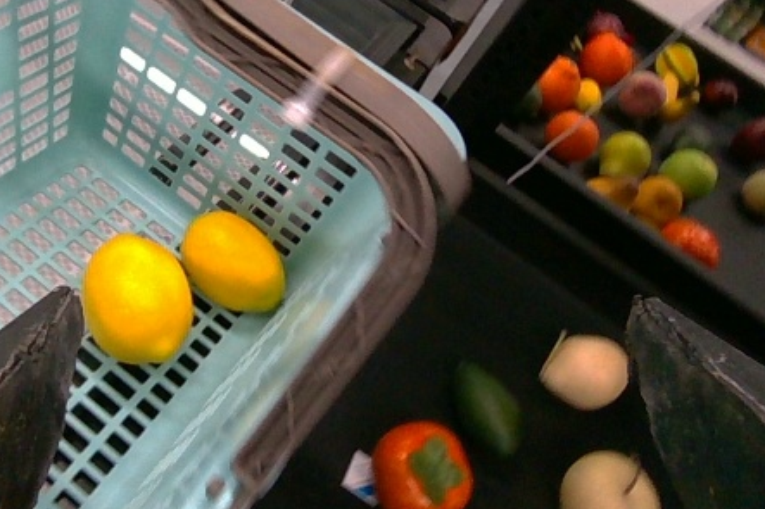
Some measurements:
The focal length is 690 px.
**Find the distance between the yellow fruit at x=232, y=263 and the camera. Measure in centimetres. Return JSON.**
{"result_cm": 47.1}

**Q: how far are the fingertips from the lemon at x=135, y=294 in centimetres? Return JSON.**
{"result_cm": 34.8}

**Work out how far left or right the yellow fruit at x=232, y=263 is from the claw. Measure in centimetres. Return JSON. Use signs: + is right.**
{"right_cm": -5.1}

